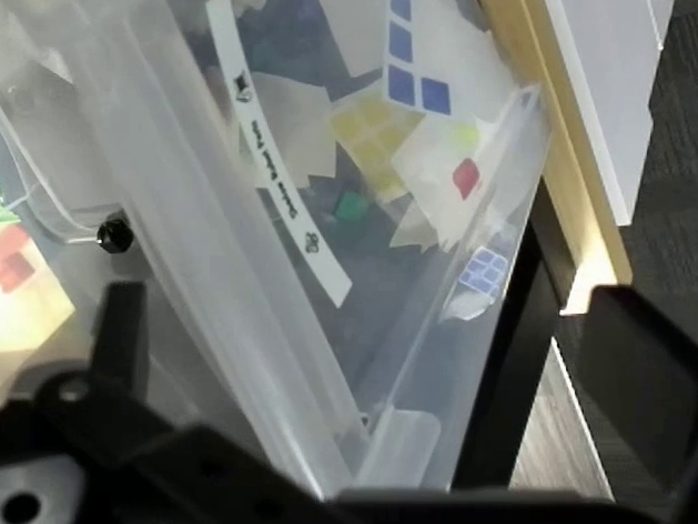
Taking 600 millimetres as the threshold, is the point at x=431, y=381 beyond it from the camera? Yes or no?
No

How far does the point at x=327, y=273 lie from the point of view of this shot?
239 millimetres

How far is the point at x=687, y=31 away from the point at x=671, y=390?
1277 millimetres

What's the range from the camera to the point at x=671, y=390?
142 millimetres

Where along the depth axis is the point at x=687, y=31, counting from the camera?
1285 millimetres

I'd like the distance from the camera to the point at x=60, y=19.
121 millimetres

